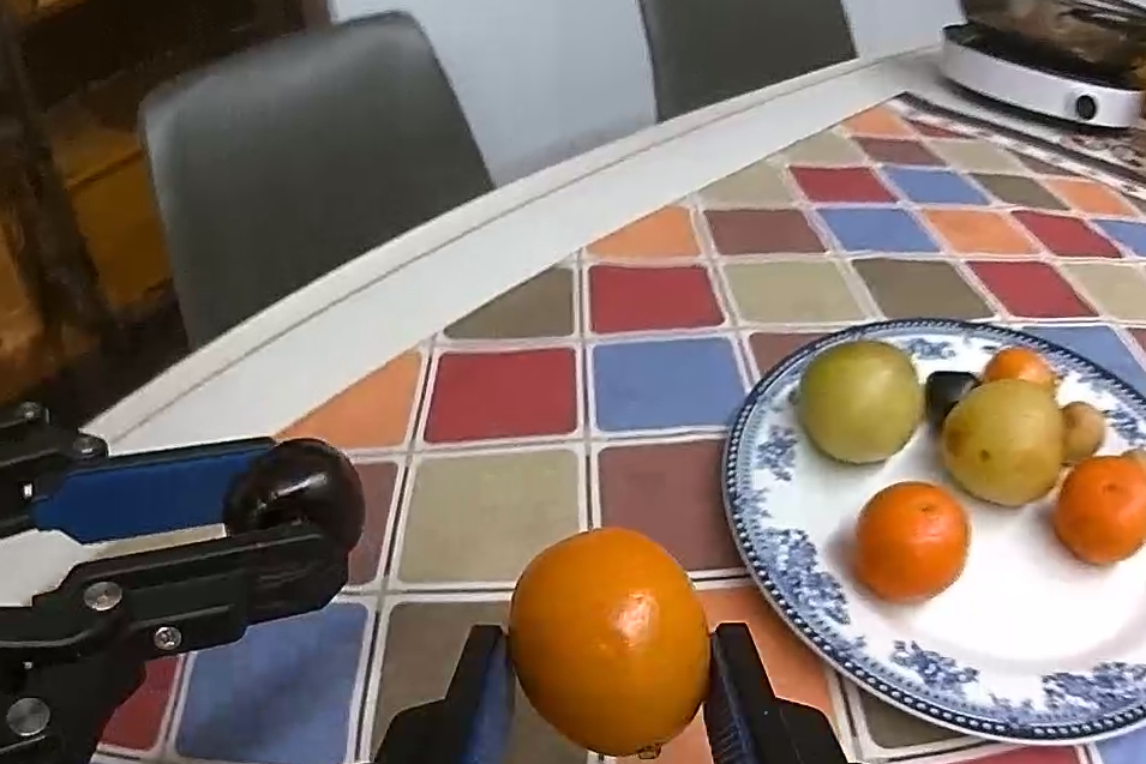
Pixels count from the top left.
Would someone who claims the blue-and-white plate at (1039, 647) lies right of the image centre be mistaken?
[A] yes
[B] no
[B] no
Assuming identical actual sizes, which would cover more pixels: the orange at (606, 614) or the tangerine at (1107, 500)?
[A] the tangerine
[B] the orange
[B] the orange
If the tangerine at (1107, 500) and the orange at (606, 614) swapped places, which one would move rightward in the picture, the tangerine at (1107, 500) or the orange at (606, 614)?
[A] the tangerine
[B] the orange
[B] the orange
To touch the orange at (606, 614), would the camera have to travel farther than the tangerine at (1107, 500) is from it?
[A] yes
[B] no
[B] no
